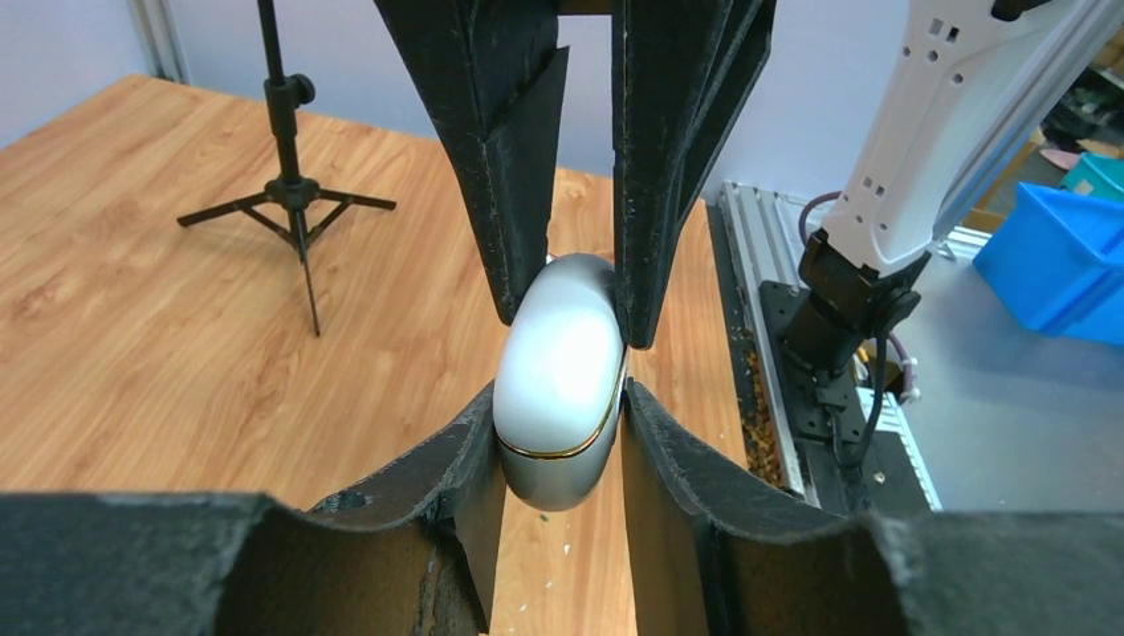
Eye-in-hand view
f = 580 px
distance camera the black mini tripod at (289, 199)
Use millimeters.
about 466 mm
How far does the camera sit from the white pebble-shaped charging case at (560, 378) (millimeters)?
about 106 mm
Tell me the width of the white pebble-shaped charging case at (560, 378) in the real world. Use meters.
about 0.025 m
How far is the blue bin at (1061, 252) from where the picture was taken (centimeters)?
about 62.1 cm
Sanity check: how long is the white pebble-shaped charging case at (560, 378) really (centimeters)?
about 5.6 cm
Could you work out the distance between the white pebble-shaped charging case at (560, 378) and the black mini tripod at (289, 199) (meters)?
about 0.441 m
